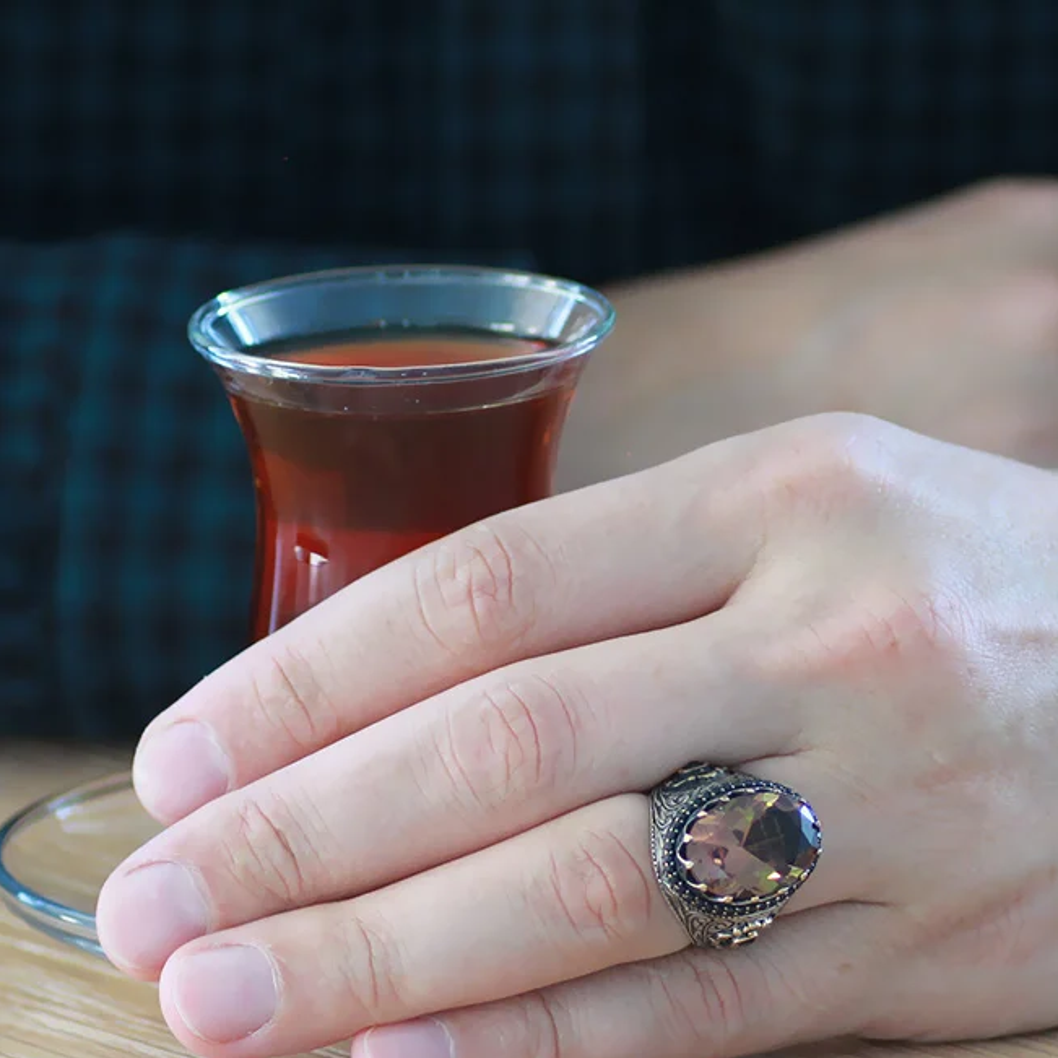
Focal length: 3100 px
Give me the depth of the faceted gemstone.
36.8cm.
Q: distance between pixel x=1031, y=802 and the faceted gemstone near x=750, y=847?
3.9cm.
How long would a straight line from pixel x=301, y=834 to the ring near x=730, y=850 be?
5.1cm.
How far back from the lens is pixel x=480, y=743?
37.1cm.
